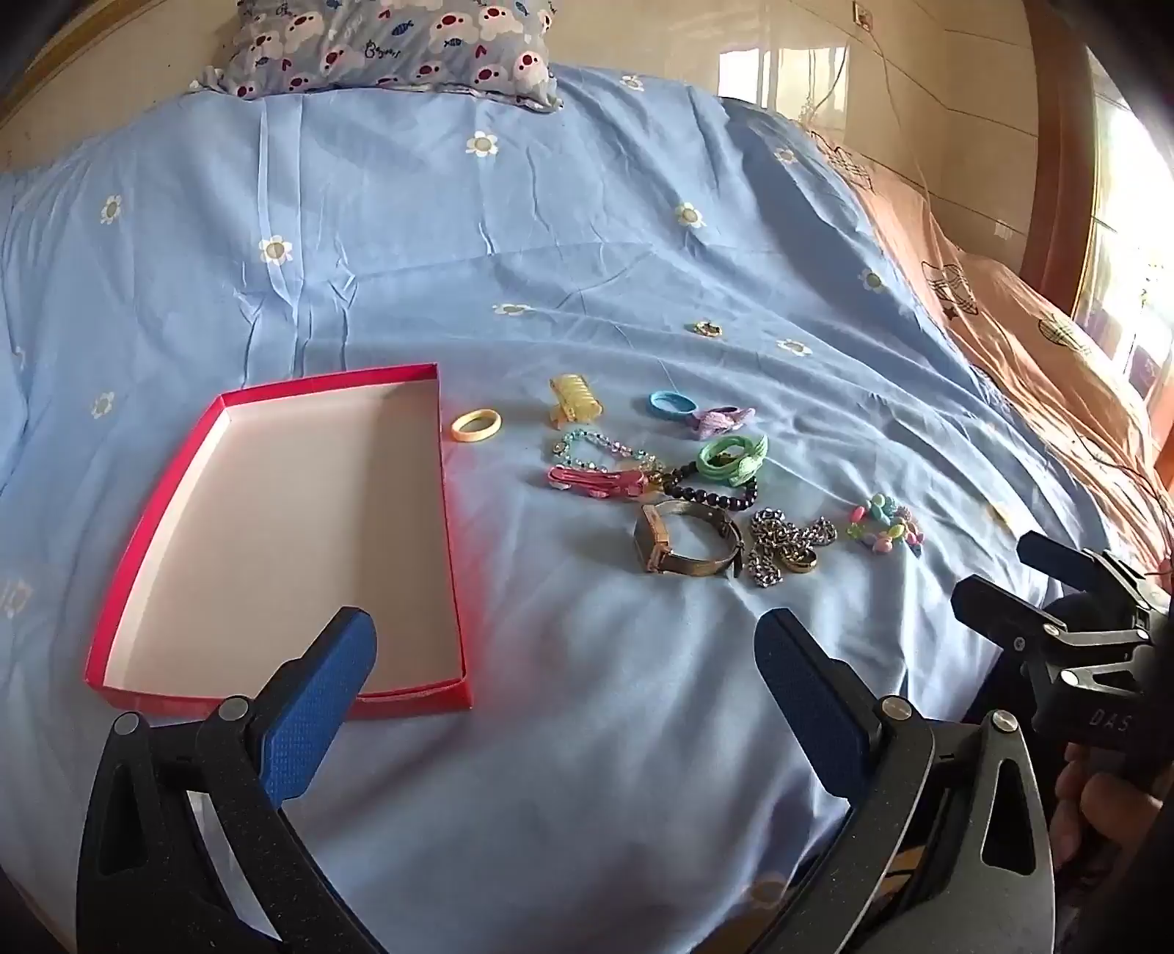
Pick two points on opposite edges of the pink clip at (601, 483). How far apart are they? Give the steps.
Physical span ≈ 6.2 cm
Edges: (548, 480), (648, 486)
Span in the image = √((648 − 548)² + (486 − 480)²) = 100 px
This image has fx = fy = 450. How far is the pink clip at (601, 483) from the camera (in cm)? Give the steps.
Distance from the camera = focal length × physical span / span in the image = 450 × 6.2 / 100 = 27.9 cm
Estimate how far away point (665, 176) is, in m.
0.57
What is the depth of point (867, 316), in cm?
55.8
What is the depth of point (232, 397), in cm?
32.0
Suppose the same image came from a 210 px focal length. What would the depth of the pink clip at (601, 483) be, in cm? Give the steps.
Distance from the camera = focal length × physical span / span in the image = 210 × 6.2 / 100 = 13.0 cm
